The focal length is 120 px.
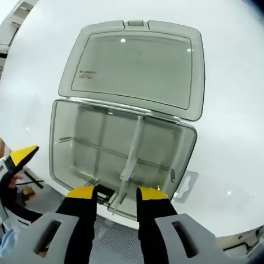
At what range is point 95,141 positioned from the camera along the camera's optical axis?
162 millimetres

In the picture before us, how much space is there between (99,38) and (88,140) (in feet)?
0.489

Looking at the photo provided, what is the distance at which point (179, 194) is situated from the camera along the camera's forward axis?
101 millimetres

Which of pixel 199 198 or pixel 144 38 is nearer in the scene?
pixel 144 38

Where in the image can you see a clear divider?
(130,156)

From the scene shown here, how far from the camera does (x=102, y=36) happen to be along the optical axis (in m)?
0.119

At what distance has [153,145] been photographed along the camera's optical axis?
5.67 inches

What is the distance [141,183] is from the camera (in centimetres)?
15.3

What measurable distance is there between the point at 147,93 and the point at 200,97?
0.055 meters

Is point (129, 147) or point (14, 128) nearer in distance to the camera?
point (129, 147)

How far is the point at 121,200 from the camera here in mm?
136

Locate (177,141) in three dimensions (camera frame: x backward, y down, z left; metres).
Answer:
(-0.137, 0.011, -0.056)

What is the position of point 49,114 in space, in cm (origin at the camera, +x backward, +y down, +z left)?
(-18.3, -3.4, 15.2)

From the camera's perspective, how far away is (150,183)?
0.150m

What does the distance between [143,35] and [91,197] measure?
0.176m

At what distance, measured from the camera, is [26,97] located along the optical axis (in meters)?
0.201

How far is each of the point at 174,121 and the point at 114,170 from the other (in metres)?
0.107

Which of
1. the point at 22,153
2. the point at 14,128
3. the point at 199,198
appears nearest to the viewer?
the point at 22,153
